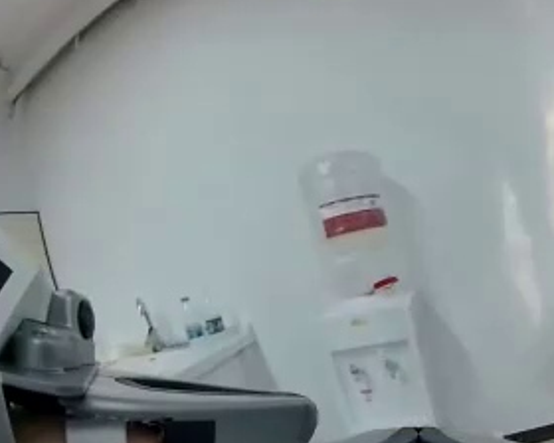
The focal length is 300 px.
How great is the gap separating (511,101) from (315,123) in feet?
2.441

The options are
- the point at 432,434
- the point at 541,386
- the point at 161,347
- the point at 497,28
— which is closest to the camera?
the point at 432,434

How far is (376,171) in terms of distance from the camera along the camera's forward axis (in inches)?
35.63

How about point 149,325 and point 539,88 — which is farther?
point 149,325

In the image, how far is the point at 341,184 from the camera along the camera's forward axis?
87.7 centimetres

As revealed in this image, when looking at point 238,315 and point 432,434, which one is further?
point 238,315

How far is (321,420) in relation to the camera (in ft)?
3.718

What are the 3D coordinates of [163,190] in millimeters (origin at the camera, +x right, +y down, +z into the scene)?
(-517, -142, 1479)

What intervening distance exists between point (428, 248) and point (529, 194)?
1.412 feet

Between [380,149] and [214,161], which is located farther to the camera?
[214,161]

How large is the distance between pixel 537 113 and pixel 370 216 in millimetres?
756

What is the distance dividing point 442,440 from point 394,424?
3.001ft

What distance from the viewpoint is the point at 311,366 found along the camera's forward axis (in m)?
1.154

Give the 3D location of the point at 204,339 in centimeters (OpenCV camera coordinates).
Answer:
(-30.0, 43.7, 118.7)

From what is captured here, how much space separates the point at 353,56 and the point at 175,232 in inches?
40.72

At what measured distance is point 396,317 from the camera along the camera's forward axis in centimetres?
74.0

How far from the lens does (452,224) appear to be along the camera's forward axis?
92.7cm

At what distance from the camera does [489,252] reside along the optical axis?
2.818ft

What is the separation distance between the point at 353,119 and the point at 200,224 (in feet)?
2.479

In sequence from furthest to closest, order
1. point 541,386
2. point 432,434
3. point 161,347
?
1. point 161,347
2. point 541,386
3. point 432,434

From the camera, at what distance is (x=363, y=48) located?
1.107 m

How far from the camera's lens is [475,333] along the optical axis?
865 mm

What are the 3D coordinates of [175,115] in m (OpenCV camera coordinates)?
(-0.480, -0.476, 1.473)
